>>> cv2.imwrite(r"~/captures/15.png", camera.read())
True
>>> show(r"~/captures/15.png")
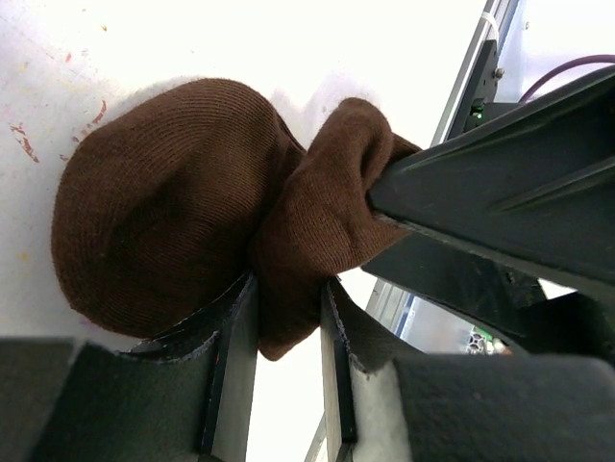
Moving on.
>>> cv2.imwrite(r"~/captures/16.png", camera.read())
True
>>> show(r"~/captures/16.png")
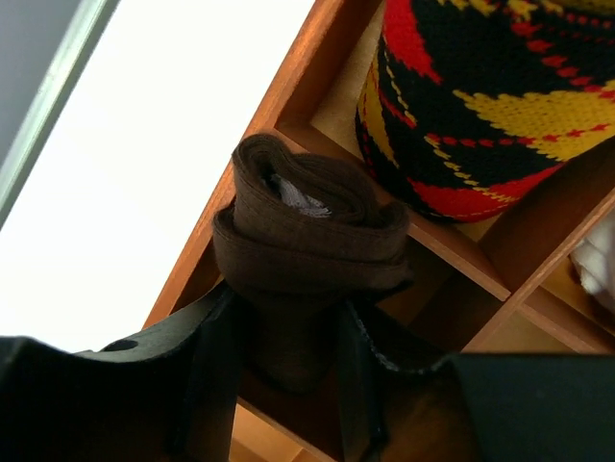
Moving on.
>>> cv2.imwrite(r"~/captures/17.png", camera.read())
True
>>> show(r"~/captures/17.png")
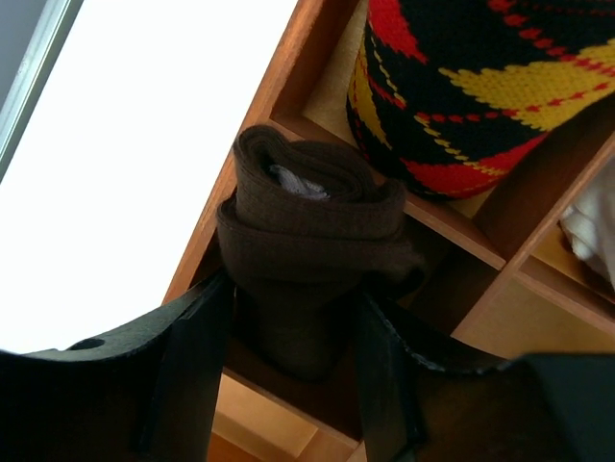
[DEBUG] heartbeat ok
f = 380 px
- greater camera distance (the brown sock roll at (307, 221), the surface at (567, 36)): brown sock roll at (307, 221)
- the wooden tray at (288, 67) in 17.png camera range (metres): 0.105
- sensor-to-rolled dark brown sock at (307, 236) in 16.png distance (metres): 0.094
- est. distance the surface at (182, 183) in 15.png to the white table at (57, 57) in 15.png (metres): 0.044
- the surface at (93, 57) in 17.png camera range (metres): 0.161
